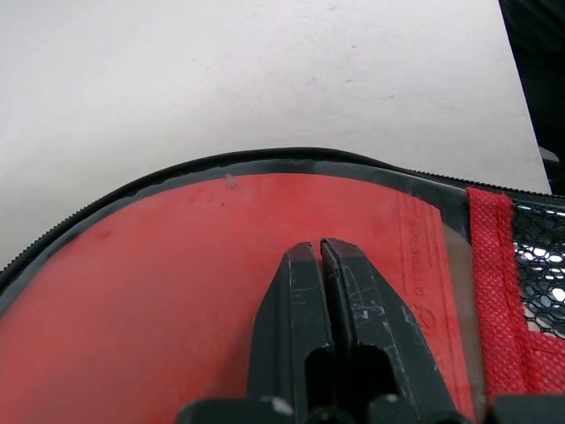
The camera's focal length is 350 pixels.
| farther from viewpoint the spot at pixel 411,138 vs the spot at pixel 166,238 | the spot at pixel 411,138 |
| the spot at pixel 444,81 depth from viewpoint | 17.0 cm |
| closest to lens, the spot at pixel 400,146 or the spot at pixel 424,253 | the spot at pixel 424,253 |
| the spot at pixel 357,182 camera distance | 12.5 cm |
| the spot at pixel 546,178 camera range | 13.3 cm |
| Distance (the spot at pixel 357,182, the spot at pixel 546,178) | 7.5 cm |
